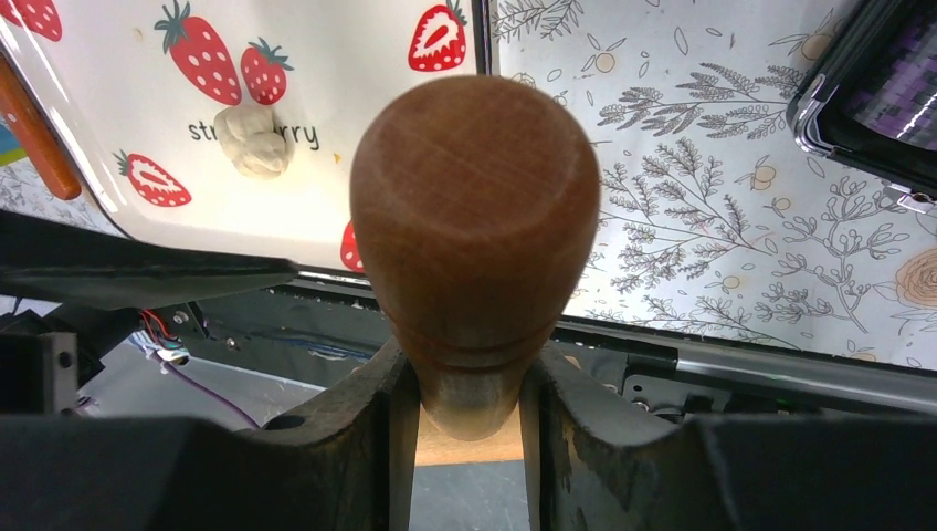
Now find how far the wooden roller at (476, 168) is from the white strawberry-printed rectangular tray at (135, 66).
Around 377 millimetres.
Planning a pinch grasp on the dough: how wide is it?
Around 33 millimetres.
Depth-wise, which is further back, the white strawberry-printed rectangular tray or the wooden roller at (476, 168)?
The white strawberry-printed rectangular tray.
